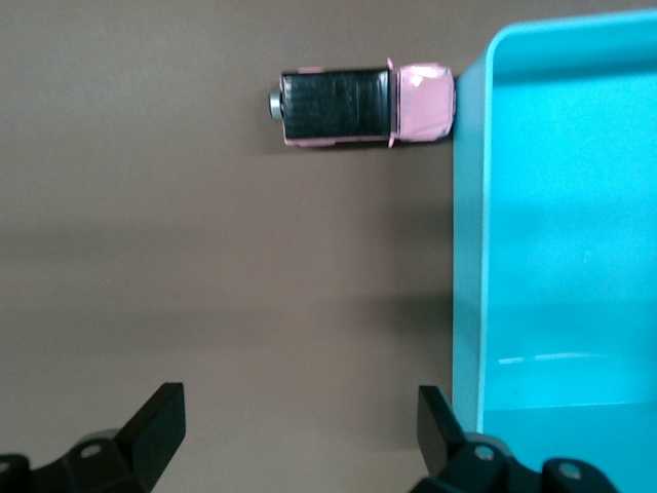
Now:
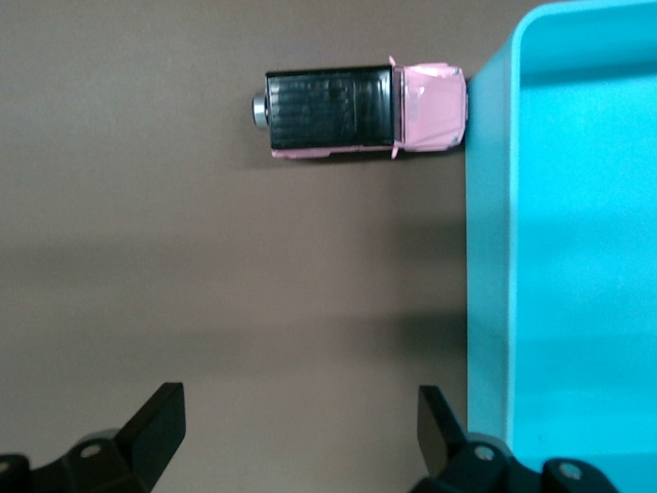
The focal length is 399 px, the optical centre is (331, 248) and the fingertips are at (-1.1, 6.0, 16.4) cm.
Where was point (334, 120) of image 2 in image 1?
[339, 114]
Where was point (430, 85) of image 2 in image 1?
[422, 84]
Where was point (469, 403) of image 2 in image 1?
[454, 367]
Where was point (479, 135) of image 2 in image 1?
[464, 127]
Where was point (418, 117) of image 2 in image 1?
[412, 111]
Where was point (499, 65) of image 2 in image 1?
[479, 70]
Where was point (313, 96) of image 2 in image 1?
[322, 93]
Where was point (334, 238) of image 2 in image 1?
[337, 218]
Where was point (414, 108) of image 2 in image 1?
[408, 103]
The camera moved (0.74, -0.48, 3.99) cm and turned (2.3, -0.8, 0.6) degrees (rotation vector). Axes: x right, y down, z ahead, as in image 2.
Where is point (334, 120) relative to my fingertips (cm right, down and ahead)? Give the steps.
Match in image 1: (339, 114)
Lens distortion: small, but the point shifts too little to triangulate reliably
Depth by eye: about 22.6 cm
Right of the camera = (x - centre x) * depth / focal length = (334 - 331) * 22.6 / 399 = 0.2 cm
Down from the camera = (y - centre y) * depth / focal length = (120 - 248) * 22.6 / 399 = -7.3 cm
From the fingertips = (right, down, depth) - fingertips = (0.2, -7.3, 22.6) - (-1.1, 6.0, 16.4) = (1.3, -13.3, 6.2) cm
If I closed now, would that point be between the fingertips? no
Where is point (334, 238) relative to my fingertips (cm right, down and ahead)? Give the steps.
Match in image 1: (337, 218)
Lens distortion: small
With the camera's turn undone = (337, 218) rotated by (-2.3, 0.8, -0.6) degrees = (342, 234)
Disparity in x = 342 - 334 = 8 px, too small to triangulate
Depth by eye: about 27.7 cm
Right of the camera = (x - centre x) * depth / focal length = (334 - 331) * 27.7 / 399 = 0.2 cm
Down from the camera = (y - centre y) * depth / focal length = (238 - 248) * 27.7 / 399 = -0.7 cm
From the fingertips = (right, down, depth) - fingertips = (0.2, -0.7, 27.7) - (-1.1, 6.0, 16.4) = (1.3, -6.7, 11.3) cm
If I closed now, would that point be between the fingertips? no
